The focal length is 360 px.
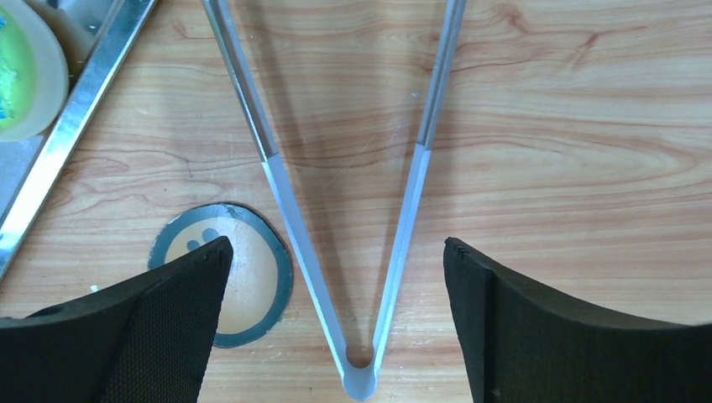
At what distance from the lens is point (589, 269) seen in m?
0.21

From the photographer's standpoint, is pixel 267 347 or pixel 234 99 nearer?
pixel 234 99

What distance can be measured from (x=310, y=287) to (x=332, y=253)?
2.4 cm

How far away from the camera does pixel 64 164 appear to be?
0.18 m

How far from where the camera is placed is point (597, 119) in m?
0.18

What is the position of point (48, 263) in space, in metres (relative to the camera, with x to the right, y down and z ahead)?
(-0.178, 0.037, 0.209)

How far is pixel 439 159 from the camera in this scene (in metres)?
0.19

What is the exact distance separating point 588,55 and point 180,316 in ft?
0.69

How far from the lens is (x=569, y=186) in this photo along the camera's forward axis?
0.19 meters

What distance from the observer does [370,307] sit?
0.704 ft

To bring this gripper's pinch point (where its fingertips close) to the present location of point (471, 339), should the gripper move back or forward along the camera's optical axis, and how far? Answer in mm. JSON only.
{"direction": "back", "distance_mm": 35}

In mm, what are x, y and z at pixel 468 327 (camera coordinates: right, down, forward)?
(38, 41, 117)

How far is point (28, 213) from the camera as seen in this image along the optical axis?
0.628 feet

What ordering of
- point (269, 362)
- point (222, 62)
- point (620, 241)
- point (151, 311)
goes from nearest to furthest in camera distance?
point (151, 311)
point (222, 62)
point (620, 241)
point (269, 362)

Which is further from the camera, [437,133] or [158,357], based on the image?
[437,133]

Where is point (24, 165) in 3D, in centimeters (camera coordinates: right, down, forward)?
(-17.7, -1.8, 19.3)

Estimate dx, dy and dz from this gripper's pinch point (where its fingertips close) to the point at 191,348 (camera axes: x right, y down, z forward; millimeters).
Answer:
(-44, 27, -38)

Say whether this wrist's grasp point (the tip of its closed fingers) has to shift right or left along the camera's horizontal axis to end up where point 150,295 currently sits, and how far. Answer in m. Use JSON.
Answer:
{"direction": "left", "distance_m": 0.044}

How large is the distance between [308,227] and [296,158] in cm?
3.9

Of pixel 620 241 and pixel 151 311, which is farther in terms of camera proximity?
pixel 620 241

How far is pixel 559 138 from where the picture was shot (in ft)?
0.61

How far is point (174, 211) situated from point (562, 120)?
21.3cm

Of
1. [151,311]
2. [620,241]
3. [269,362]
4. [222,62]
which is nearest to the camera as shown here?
[151,311]

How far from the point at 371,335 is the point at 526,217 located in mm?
114

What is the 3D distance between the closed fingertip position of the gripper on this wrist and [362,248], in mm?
57

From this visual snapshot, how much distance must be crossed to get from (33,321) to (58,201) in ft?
0.58

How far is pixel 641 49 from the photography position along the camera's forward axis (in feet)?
0.57
